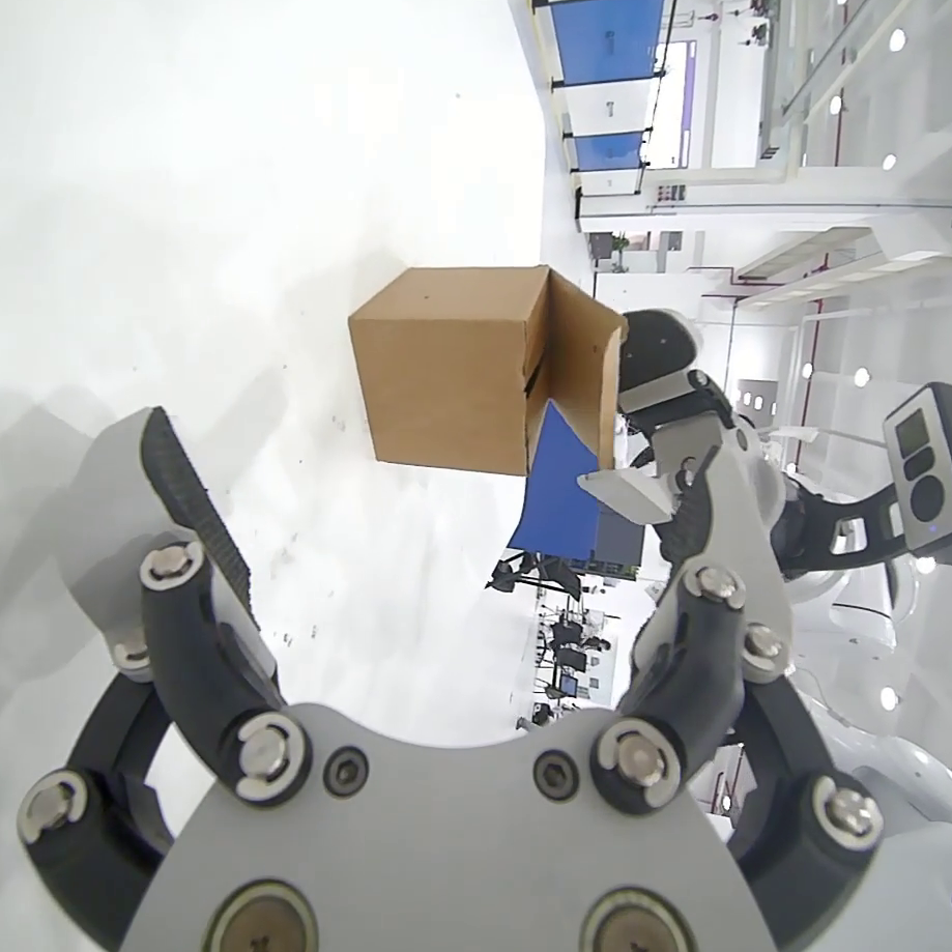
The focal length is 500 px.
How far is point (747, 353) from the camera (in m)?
6.08
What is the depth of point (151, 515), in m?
0.08
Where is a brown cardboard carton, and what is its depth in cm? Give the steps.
Location: (461, 356)
Edge pixels: (358, 373), (617, 369)
Size in the image = √((617 - 358)² + (373 - 369)²) = 259 px
True size ≈ 11.5 cm
Distance = focal length · true size / size in the image = 500 · 11.5 / 259 = 22.2 cm
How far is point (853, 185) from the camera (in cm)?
424.3
